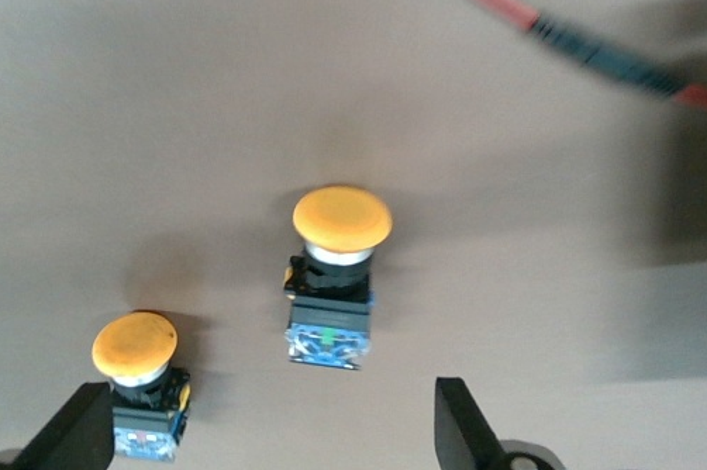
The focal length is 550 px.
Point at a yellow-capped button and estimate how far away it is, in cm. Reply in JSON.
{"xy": [342, 218], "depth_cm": 21.7}
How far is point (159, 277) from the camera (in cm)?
26.6
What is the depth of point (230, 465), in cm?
32.8
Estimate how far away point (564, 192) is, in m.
0.227
